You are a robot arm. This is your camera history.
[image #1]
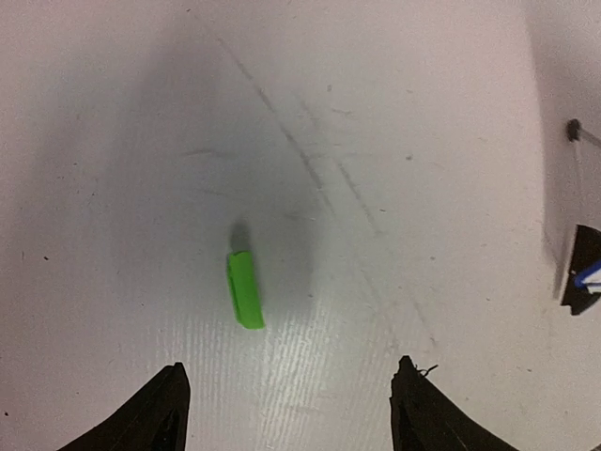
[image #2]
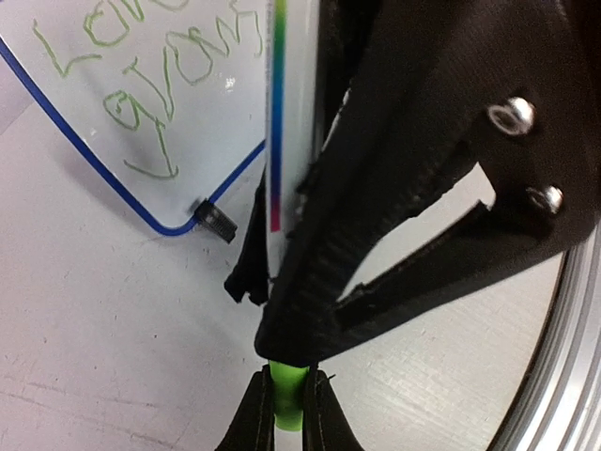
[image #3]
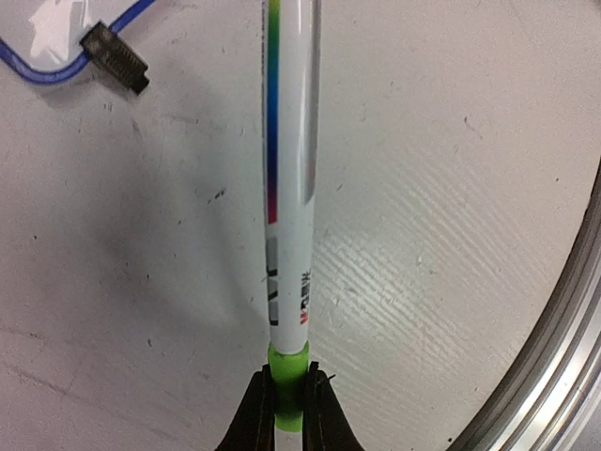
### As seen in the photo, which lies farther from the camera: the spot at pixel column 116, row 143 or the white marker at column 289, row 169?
spot at pixel column 116, row 143

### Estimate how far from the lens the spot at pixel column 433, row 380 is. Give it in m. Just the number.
0.138

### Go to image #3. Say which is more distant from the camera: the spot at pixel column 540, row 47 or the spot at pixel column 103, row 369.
spot at pixel column 540, row 47

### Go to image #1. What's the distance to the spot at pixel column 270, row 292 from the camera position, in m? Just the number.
0.174

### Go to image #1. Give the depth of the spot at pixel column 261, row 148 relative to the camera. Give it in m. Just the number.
0.173

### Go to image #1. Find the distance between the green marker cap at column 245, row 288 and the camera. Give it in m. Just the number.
0.167

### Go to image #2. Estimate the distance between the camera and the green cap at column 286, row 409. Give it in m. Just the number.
0.086

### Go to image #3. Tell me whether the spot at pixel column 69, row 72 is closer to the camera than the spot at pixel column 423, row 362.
Yes

